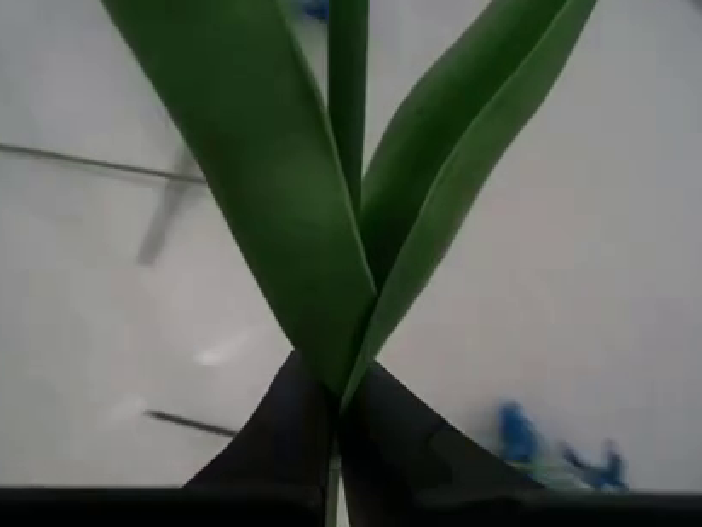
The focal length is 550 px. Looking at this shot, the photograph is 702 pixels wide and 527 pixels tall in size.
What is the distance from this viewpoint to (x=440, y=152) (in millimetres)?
97

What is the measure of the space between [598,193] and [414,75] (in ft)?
0.533

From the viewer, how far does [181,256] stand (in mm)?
417

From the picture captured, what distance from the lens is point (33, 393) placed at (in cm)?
39.3

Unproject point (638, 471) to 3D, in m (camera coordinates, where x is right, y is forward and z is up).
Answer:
(0.184, 0.378, -0.135)

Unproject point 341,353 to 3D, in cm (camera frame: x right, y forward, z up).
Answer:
(-0.2, 9.0, -1.5)

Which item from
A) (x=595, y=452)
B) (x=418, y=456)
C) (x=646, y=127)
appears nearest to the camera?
(x=418, y=456)

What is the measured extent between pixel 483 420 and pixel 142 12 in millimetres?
366

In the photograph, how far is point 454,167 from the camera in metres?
0.098

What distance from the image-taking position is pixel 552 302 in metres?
0.405

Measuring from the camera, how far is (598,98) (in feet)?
1.449

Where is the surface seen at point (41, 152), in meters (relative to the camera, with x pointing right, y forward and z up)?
(-0.263, 0.442, 0.095)

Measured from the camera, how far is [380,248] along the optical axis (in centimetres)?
9.2

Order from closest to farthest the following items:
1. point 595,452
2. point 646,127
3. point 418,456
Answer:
point 418,456, point 595,452, point 646,127

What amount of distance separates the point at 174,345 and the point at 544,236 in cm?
28.1

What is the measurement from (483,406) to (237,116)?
0.351 m

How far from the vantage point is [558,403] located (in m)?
0.389

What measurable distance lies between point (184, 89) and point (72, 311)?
0.393 metres

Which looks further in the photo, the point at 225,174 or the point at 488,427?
the point at 488,427

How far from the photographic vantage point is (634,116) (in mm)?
438

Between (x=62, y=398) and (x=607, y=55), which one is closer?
(x=62, y=398)

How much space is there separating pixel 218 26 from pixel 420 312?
13.65 inches
